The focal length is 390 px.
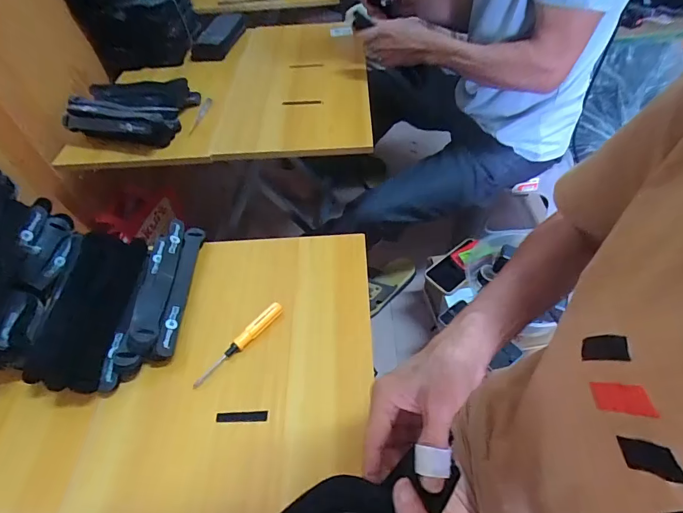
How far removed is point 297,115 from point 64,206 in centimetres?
53.9

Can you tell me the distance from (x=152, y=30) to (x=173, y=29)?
5.3 cm

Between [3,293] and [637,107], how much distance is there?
1645mm

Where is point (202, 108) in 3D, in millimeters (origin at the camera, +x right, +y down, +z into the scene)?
(-287, -305, 804)

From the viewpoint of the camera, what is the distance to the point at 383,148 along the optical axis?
1280 millimetres

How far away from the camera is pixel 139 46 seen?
0.888 m

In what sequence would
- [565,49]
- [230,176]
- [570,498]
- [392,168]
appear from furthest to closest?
[392,168] > [230,176] > [565,49] > [570,498]

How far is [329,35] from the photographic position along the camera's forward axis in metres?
1.047

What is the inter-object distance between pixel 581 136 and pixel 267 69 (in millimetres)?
992

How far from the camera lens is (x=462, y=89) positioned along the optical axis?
867 mm

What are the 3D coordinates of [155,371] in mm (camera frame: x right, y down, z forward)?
(-214, 131, 453)

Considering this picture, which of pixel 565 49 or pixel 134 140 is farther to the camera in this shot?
pixel 134 140

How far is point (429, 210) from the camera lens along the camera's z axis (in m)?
0.845

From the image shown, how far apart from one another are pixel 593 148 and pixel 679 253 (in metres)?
1.220

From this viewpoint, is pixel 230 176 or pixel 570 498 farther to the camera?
pixel 230 176

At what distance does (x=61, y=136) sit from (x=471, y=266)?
909mm

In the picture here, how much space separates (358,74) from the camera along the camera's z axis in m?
0.859

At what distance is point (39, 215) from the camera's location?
495mm

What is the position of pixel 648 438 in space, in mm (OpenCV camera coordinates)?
(153, 91, 191)

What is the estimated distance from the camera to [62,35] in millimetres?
888

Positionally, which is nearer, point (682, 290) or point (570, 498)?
point (682, 290)

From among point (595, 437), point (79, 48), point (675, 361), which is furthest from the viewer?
point (79, 48)

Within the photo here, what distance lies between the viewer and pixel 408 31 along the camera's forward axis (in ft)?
2.515
